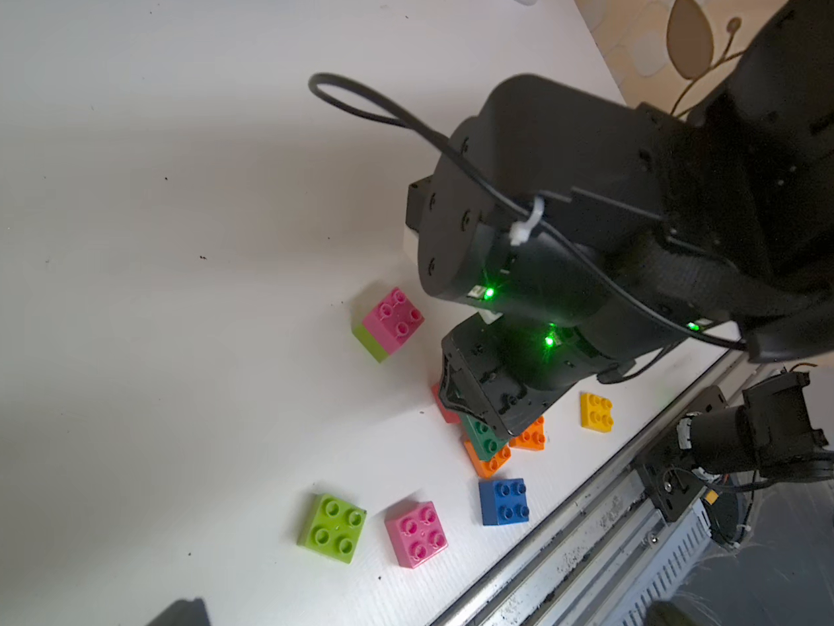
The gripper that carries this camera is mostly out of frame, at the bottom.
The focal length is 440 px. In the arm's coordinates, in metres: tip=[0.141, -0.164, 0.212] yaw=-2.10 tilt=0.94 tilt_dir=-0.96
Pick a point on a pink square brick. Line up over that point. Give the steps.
Pink square brick: at (415, 529)
Going straight down, the gripper lands at: (251, 576)
Error right in the picture ≈ 0.099 m
Error up in the picture ≈ 0.025 m
Picture right, in the arm's axes = (cos(yaw), sin(yaw)) = (cos(-2.10), sin(-2.10)) = (-0.505, -0.863)
Picture up, in the arm's axes = (-sin(yaw), cos(yaw)) = (0.863, -0.505)
Move = error right × picture right + error up × picture up = 0.099 × (-0.505, -0.863) + 0.025 × (0.863, -0.505) = (-0.028, -0.098) m
New position = tip + move = (0.141, -0.164) + (-0.028, -0.098) = (0.113, -0.262) m
Length of the move = √((-0.028)² + (-0.098)²) = 0.102 m
Lined up before the move (within 0.02 m)? 0.102 ≥ 0.02, so no
